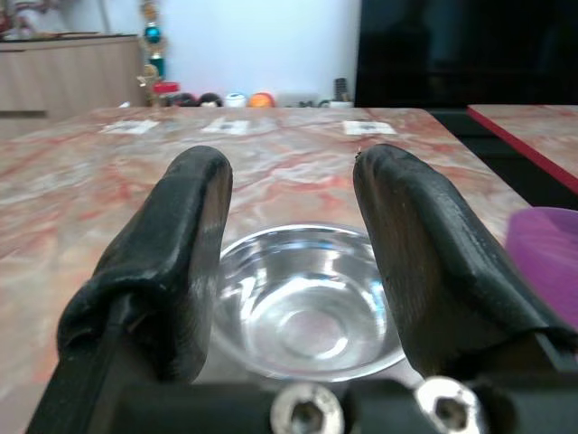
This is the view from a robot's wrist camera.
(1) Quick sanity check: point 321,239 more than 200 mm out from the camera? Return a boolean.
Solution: true
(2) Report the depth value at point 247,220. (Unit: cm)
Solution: 39.5 cm
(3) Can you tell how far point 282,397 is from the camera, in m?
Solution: 0.048 m
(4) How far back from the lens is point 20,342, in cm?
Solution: 25.0 cm
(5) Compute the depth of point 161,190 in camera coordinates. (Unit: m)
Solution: 0.069 m
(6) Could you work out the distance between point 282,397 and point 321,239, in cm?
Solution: 23.4 cm
